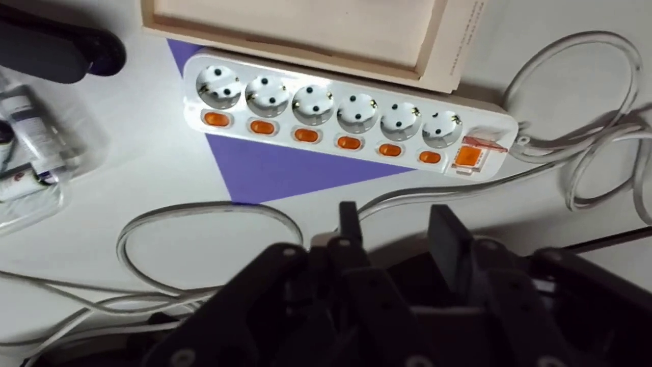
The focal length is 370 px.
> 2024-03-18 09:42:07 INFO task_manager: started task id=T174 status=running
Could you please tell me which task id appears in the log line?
The task id in the log line is T174.
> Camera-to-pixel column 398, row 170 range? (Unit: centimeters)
42.6
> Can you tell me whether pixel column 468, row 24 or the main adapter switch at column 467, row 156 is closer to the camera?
pixel column 468, row 24
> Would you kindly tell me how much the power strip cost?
Can't tell from the photo.
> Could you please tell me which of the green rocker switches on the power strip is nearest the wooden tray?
The rocker switches on the power strip are orange, not green.
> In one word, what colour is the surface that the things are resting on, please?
White
